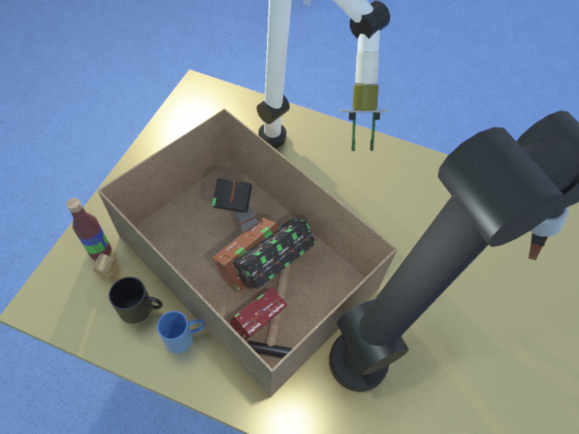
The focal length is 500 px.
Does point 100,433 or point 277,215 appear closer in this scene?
point 277,215

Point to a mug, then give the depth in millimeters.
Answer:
[129, 297], 1280 millimeters

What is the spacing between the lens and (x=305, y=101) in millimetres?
2644

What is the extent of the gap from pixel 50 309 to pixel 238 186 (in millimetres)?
566

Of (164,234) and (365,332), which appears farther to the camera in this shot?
(164,234)

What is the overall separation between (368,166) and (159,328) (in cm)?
79.1

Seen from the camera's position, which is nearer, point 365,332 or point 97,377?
point 365,332

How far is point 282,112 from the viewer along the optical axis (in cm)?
146.6

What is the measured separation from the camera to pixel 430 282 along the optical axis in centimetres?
79.7

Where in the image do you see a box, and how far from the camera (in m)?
(231, 195), 1.318 m

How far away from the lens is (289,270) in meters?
1.328

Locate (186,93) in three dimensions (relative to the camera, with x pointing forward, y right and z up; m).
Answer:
(1.682, -0.347, 0.415)

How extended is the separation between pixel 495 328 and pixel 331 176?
62.0cm

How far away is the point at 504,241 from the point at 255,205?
87.0 centimetres

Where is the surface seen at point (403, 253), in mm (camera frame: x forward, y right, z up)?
(1392, 317, -102)

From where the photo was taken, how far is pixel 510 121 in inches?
103.73

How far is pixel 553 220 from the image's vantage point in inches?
35.93

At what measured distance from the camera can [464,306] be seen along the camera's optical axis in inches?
51.78

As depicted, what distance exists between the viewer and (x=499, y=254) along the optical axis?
140.4 cm

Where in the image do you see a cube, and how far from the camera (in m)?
(106, 266), 1.281 m
